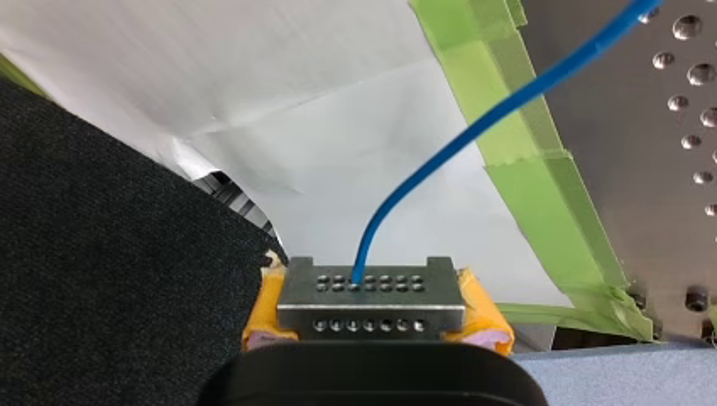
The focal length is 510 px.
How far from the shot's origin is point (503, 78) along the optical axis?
22.5 centimetres

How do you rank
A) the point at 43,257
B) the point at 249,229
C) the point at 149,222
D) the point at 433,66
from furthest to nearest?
the point at 249,229 > the point at 149,222 > the point at 43,257 > the point at 433,66

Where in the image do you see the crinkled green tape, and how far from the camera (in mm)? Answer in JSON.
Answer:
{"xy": [516, 170], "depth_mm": 260}

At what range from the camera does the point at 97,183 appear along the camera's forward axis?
1.434ft

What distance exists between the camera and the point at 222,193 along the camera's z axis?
0.498 metres

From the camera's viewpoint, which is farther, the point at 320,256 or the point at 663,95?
the point at 320,256

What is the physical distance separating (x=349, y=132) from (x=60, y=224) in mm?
266

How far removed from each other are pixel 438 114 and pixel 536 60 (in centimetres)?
5.8

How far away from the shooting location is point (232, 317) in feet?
1.483

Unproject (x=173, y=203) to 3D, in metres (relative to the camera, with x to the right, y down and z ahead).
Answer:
(-0.167, -0.012, 0.455)

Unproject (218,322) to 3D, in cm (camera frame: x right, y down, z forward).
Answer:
(-12.4, 9.1, 44.4)

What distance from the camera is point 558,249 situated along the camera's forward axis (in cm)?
29.2

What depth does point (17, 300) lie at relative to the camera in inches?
15.02

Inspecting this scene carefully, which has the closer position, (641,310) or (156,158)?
(641,310)

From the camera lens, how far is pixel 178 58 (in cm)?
34.4

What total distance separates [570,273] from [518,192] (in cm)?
7.0

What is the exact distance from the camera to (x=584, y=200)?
256 millimetres

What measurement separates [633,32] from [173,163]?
0.382m
